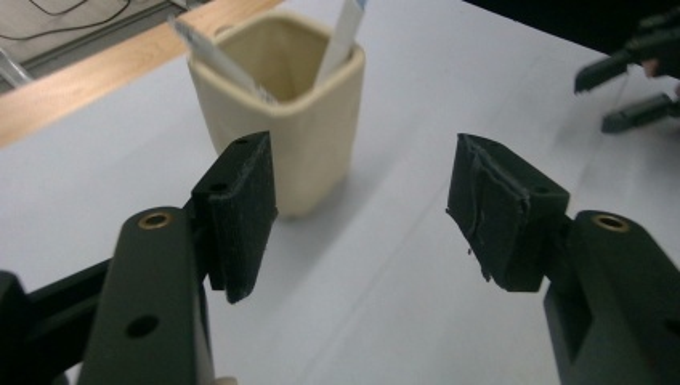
how far away is the surface at (568, 329) from the camera in this shot
(in centimeters) Answer: Approx. 7.0 cm.
Find the depth of the surface at (55, 297). (in centimeters) Answer: Approx. 6.8 cm.
I'd like the distance from the camera to the surface at (76, 174). (in centimeters) Answer: Approx. 27.0 cm.
Tell me the distance from the viewpoint to the surface at (494, 116). (in centimeters) Answer: Approx. 34.0 cm.
Who's closer to the camera, the surface at (111, 199) or the surface at (161, 56)? Answer: The surface at (111, 199).
